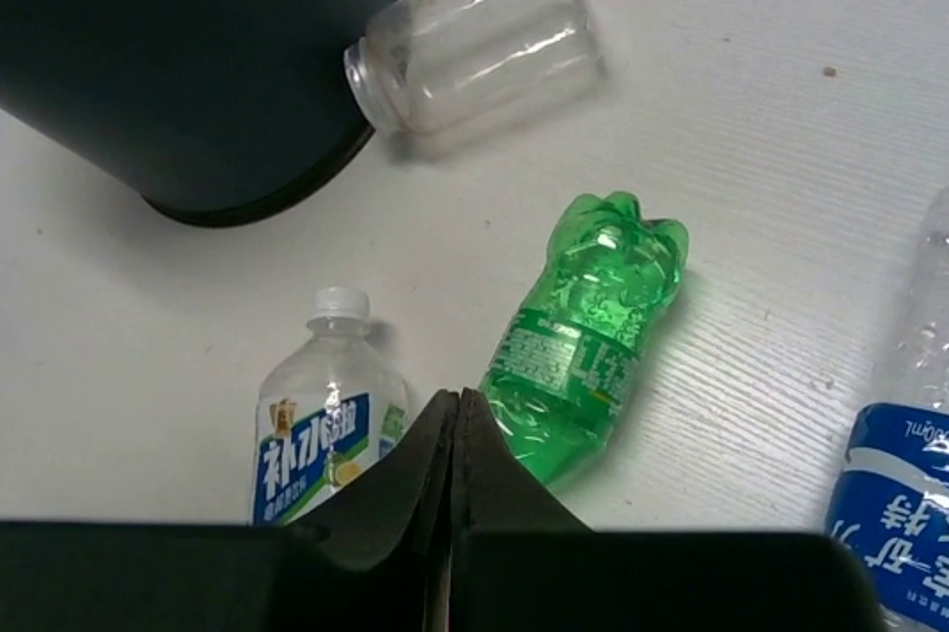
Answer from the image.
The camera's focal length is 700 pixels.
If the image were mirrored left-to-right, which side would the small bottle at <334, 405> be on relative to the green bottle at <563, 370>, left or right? right
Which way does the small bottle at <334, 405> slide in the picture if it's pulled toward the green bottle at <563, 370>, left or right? right
